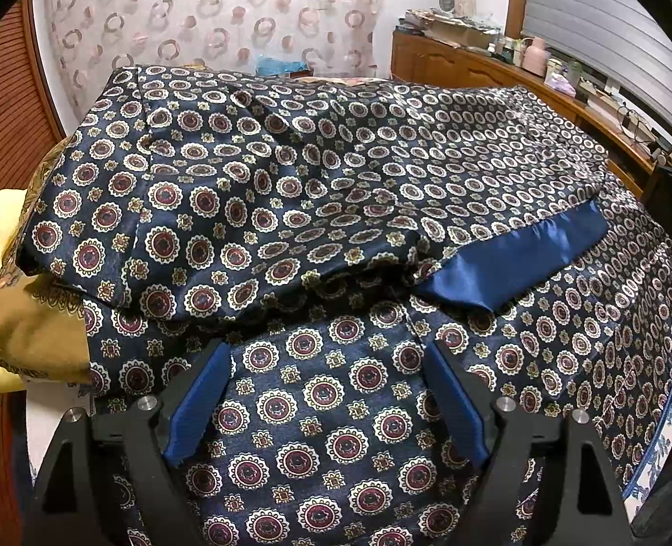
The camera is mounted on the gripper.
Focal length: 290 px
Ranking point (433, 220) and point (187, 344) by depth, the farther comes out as point (433, 220).
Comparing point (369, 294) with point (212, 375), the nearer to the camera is point (212, 375).
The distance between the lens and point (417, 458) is 0.09m.
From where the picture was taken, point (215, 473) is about 0.08m away.
